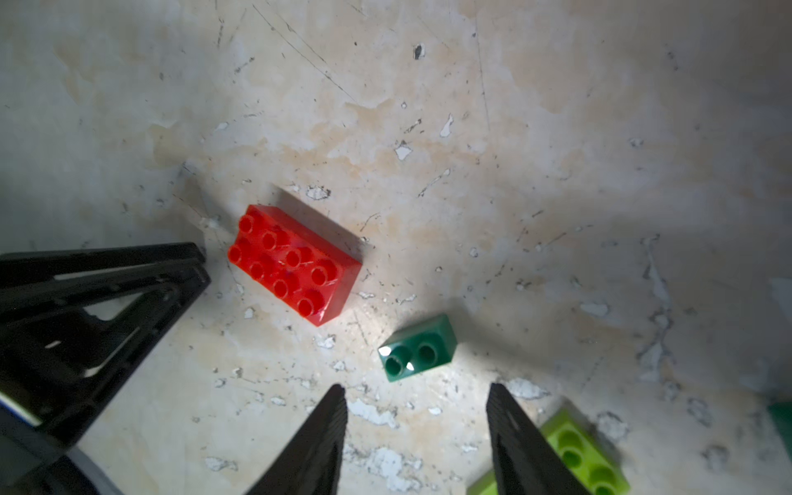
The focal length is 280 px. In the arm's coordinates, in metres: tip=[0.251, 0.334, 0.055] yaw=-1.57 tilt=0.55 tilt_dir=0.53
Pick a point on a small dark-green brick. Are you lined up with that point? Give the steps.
Small dark-green brick: at (418, 346)
Spot straight below the gripper: (425, 370)
Offset right in the picture ≈ -0.003 m
Offset up in the picture ≈ 0.009 m
Picture right, in the arm's axes = (cos(yaw), sin(yaw)) = (cos(-1.57), sin(-1.57)) = (0.001, -1.000)
Picture up, in the arm's axes = (-sin(yaw), cos(yaw)) = (1.000, 0.001)
Move = offset right * picture right + offset up * picture up = -0.003 * (0.001, -1.000) + 0.009 * (1.000, 0.001) = (0.009, 0.003) m
New position = tip + move = (0.251, 0.334) + (0.009, 0.003) = (0.260, 0.337) m
Distance to move = sqrt(0.009^2 + 0.003^2) = 0.009 m
Lined up (within 0.02 m)? 0.009 < 0.02, so yes
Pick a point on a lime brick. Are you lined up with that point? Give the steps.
Lime brick: at (579, 450)
Spot straight below the gripper: (425, 370)
Offset right in the picture ≈ 0.059 m
Offset up in the picture ≈ -0.027 m
Picture right, in the arm's axes = (cos(yaw), sin(yaw)) = (cos(-1.57), sin(-1.57)) = (0.001, -1.000)
Picture up, in the arm's axes = (-sin(yaw), cos(yaw)) = (1.000, 0.001)
Move = offset right * picture right + offset up * picture up = 0.059 * (0.001, -1.000) + (-0.027) * (1.000, 0.001) = (-0.027, -0.059) m
New position = tip + move = (0.251, 0.334) + (-0.027, -0.059) = (0.224, 0.275) m
Distance to move = sqrt((-0.027)^2 + (-0.059)^2) = 0.065 m
Lined up (within 0.02 m)? 0.065 >= 0.02, so no
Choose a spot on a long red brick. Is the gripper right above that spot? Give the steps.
Long red brick: at (295, 263)
Spot straight below the gripper: (425, 370)
Offset right in the picture ≈ -0.066 m
Offset up in the picture ≈ 0.040 m
Picture right, in the arm's axes = (cos(yaw), sin(yaw)) = (cos(-1.57), sin(-1.57)) = (0.001, -1.000)
Picture up, in the arm's axes = (-sin(yaw), cos(yaw)) = (1.000, 0.001)
Move = offset right * picture right + offset up * picture up = -0.066 * (0.001, -1.000) + 0.040 * (1.000, 0.001) = (0.040, 0.066) m
New position = tip + move = (0.251, 0.334) + (0.040, 0.066) = (0.291, 0.400) m
Distance to move = sqrt(0.040^2 + 0.066^2) = 0.077 m
Lined up (within 0.02 m)? 0.077 >= 0.02, so no
